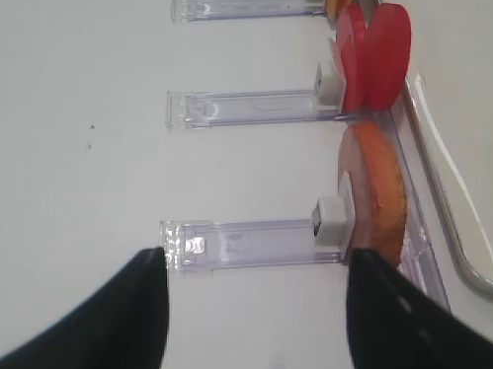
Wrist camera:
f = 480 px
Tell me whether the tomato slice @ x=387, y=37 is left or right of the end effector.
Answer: Looks like right.
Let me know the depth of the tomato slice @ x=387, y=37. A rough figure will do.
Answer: 36 cm or so.
